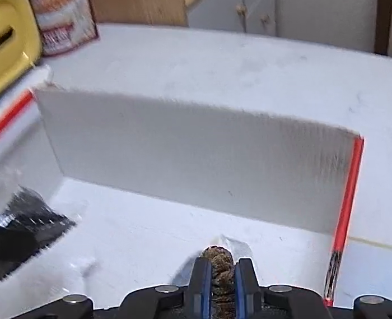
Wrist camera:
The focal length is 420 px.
- Please tell me the depth of the spot at pixel (160, 114) as seen from the camera. Use a full sentence.
- As far as I can tell, the spot at pixel (160, 114) is 31.5 cm from the camera.
- Work out how far the spot at pixel (153, 227) is from the camera's viewpoint. Use a full sentence.
- The estimated depth of the spot at pixel (153, 227) from the camera is 35.5 cm.
- I want the one farther from the camera, the spot at pixel (71, 132) or the spot at pixel (338, 288). Use a full sentence.
- Measured from the camera, the farther of the spot at pixel (71, 132) and the spot at pixel (338, 288) is the spot at pixel (71, 132).
- At what distance from the camera does the spot at pixel (295, 226) appear? Use a full sentence.
- The z-distance from the camera to the spot at pixel (295, 226) is 33.4 cm.
